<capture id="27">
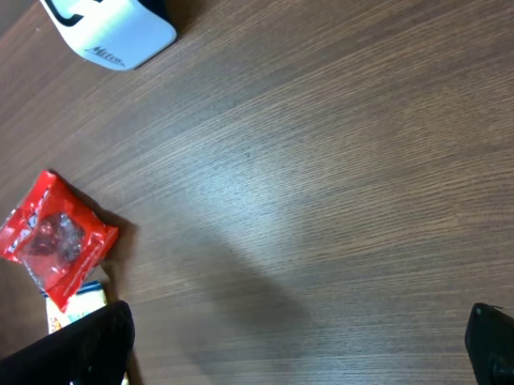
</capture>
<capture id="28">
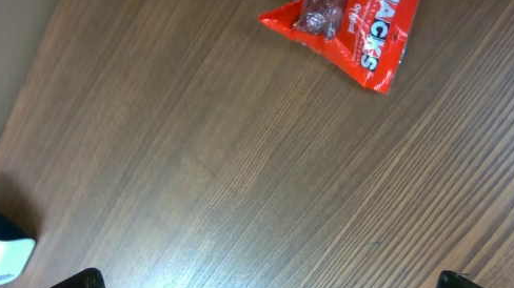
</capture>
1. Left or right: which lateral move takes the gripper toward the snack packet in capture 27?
left
